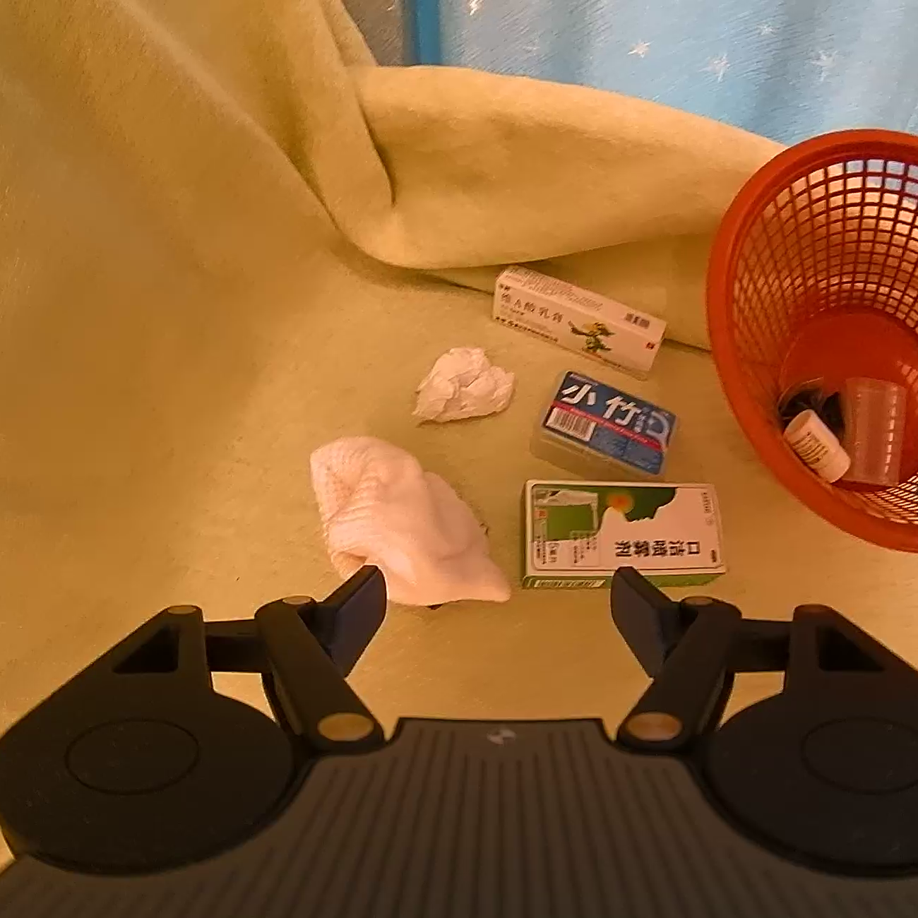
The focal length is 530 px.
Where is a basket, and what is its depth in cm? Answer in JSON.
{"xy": [868, 253], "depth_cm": 28.0}
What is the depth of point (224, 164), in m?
0.225
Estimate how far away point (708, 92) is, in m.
0.322
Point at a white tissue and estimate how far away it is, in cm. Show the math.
Position in the image: (465, 383)
Endpoints: (419, 384), (513, 384)
Apparent size = 513 - 419 = 94 px
Real size: about 5.9 cm
Distance from the camera = focal length * real size / apparent size = 530 * 5.9 / 94 = 33.3 cm
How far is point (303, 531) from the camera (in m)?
0.298
